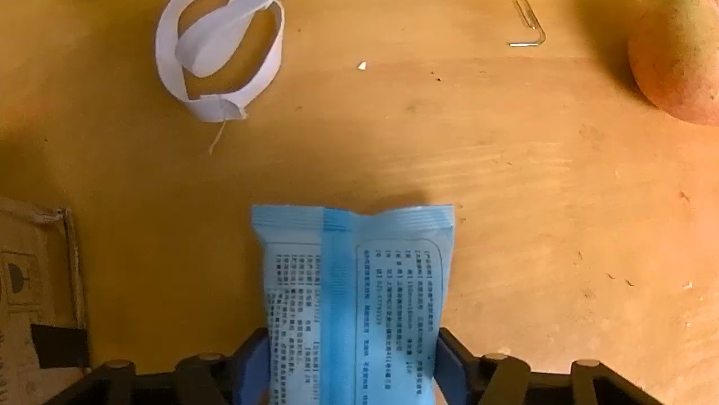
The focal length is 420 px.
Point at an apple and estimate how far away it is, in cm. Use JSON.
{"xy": [698, 55], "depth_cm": 12.4}
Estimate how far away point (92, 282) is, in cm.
16.6
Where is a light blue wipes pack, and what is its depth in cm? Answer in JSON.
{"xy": [353, 288], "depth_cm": 13.0}
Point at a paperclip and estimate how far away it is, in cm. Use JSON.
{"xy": [526, 12], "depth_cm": 18.3}
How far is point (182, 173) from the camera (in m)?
0.171
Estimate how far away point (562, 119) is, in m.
0.178
